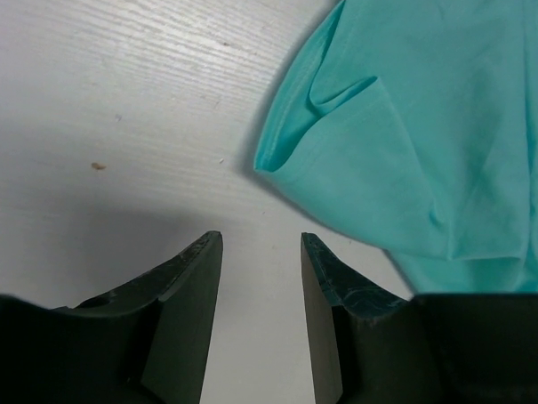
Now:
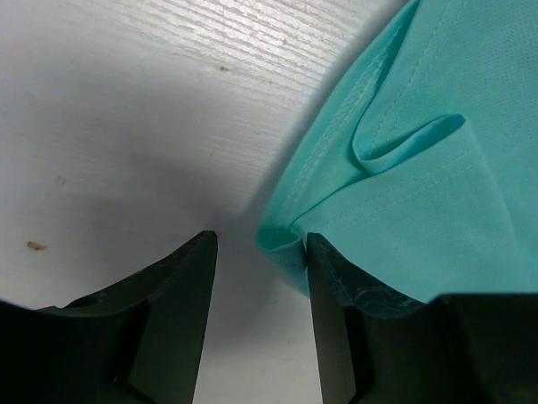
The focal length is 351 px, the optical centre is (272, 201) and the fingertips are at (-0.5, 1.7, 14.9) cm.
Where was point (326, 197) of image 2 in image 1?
[294, 132]
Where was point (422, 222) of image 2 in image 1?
[357, 150]
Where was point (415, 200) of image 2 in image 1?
[351, 133]
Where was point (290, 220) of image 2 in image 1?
[274, 148]
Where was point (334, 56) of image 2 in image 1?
[294, 38]
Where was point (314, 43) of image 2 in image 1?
[281, 29]
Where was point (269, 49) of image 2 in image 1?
[254, 32]
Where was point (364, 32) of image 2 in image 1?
[311, 23]
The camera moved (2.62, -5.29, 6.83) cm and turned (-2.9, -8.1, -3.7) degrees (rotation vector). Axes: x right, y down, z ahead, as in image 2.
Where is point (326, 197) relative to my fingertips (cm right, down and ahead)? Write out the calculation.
Match in image 1: (294, 132)
Lens distortion: small
With the camera's turn undone = (294, 132) rotated by (2.9, 8.1, 3.7) degrees = (350, 115)
Parallax in y = 115 - 197 = -82 px
Pixels from centre = 115 - 201 = -86 px
Depth = (focal length × move down - pixels from centre × move ahead) / parallax = (351 × (-5.29) - (-86) × 6.83) / (-82) = (-1856.79 - (-587.38)) / (-82) = -1269.41 / (-82) = 15.5 cm
Right of the camera = (x - centre x) × depth / focal length = (326 - 272) × 15.5 / 351 = 2.4 cm
Down from the camera = (y - centre y) × depth / focal length = (197 - 201) × 15.5 / 351 = -0.2 cm
Offset = (right, down, depth) - fingertips = (2.4, -0.2, 15.5) - (-0.5, 1.7, 14.9) = (2.9, -1.9, 0.6) cm
Between the fingers? no
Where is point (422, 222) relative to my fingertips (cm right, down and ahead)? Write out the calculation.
Match in image 1: (357, 150)
Lens distortion: small
With the camera's turn undone = (357, 150) rotated by (2.9, 8.1, 3.7) degrees = (417, 136)
Parallax in y = 136 - 222 = -86 px
Pixels from centre = 136 - 201 = -65 px
Depth = (focal length × move down - pixels from centre × move ahead) / parallax = (351 × (-5.29) - (-65) × 6.83) / (-86) = (-1856.79 - (-443.95)) / (-86) = -1412.84 / (-86) = 16.4 cm
Right of the camera = (x - centre x) × depth / focal length = (422 - 272) × 16.4 / 351 = 7.0 cm
Down from the camera = (y - centre y) × depth / focal length = (222 - 201) × 16.4 / 351 = 1.0 cm
Offset = (right, down, depth) - fingertips = (7.0, 1.0, 16.4) - (-0.5, 1.7, 14.9) = (7.5, -0.7, 1.5) cm
Between the fingers? no
